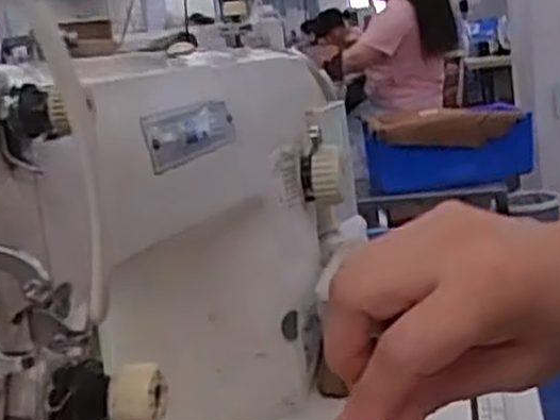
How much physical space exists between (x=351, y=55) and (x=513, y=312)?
2.407 meters

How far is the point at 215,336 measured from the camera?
0.493 m

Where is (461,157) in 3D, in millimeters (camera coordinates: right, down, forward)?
(501, -144, 2310)

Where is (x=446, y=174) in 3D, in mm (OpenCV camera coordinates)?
(463, -97, 2330)

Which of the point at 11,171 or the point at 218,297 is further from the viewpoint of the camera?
the point at 218,297

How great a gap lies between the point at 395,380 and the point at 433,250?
2.09 inches

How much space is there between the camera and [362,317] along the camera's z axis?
308mm

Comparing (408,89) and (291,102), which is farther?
(408,89)

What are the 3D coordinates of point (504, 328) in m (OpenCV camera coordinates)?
(0.081, 0.043, 0.304)

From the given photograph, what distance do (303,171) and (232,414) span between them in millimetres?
162

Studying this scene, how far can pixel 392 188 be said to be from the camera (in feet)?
7.567

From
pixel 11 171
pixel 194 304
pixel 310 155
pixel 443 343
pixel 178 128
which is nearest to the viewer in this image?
pixel 11 171

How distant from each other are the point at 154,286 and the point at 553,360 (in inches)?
9.09

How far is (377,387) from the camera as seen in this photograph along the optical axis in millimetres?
300

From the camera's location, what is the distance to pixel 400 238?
0.335 m

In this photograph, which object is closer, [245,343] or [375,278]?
[375,278]

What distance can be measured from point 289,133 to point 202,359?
6.24 inches

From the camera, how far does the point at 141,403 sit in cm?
25.2

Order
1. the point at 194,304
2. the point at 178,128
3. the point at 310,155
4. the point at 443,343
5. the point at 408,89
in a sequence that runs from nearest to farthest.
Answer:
the point at 443,343
the point at 178,128
the point at 194,304
the point at 310,155
the point at 408,89

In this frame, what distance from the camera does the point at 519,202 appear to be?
2.653m

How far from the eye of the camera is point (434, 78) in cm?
286.1

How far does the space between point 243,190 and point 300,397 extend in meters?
0.134

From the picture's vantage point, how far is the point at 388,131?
2.322 metres
